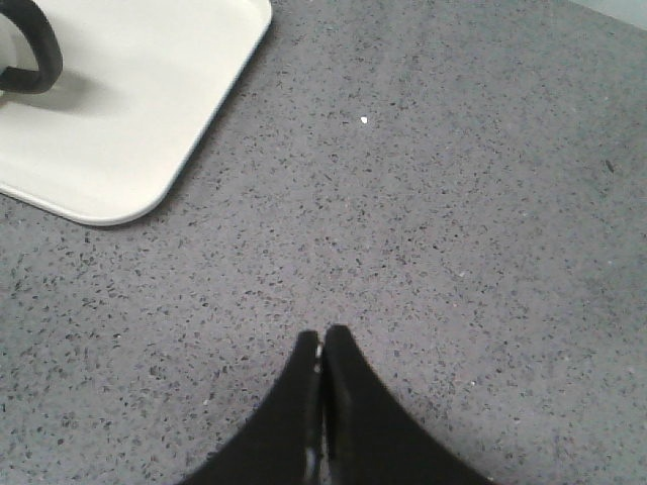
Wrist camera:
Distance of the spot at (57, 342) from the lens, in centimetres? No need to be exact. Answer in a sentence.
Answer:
The spot at (57, 342) sits 23 cm from the camera.
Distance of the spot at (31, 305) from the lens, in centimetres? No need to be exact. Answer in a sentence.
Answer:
The spot at (31, 305) sits 23 cm from the camera.
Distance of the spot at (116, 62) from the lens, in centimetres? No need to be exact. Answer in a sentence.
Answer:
The spot at (116, 62) sits 32 cm from the camera.
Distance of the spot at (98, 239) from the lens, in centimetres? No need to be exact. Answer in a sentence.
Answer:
The spot at (98, 239) sits 26 cm from the camera.
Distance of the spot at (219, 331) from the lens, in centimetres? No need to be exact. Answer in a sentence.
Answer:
The spot at (219, 331) sits 24 cm from the camera.
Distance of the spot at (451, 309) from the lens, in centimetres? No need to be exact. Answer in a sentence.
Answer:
The spot at (451, 309) sits 27 cm from the camera.
